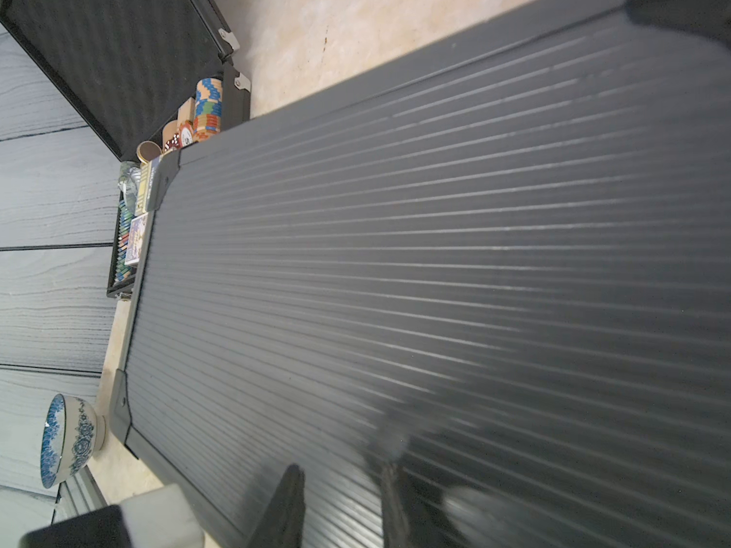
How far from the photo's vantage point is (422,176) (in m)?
0.106

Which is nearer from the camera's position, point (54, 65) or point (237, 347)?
point (237, 347)

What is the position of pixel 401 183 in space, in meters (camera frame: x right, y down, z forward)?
(0.012, -0.028, 0.110)

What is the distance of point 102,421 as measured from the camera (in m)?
0.463

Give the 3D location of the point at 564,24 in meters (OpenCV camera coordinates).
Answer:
(0.051, -0.060, 0.088)

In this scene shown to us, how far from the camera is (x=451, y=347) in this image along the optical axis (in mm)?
92

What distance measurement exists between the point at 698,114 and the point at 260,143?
15.7 cm

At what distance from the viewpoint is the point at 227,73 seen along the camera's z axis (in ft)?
1.074

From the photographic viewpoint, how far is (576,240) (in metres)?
0.078

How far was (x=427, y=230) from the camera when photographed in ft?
0.332

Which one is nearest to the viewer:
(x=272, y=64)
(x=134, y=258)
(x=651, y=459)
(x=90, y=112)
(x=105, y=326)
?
(x=651, y=459)

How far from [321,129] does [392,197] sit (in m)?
0.051

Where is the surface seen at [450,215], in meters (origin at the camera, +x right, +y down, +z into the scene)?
(0.025, -0.016, 0.098)

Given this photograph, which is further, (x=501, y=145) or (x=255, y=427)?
(x=255, y=427)

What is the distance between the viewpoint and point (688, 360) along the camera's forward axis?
0.065m

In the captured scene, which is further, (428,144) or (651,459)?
(428,144)

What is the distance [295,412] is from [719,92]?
136mm

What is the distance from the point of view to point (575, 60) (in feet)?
0.278

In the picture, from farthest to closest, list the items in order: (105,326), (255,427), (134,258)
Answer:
(105,326), (134,258), (255,427)

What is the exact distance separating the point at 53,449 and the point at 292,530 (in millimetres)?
545

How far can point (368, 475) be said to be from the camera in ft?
0.329

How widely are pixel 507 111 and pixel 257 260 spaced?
0.362 ft
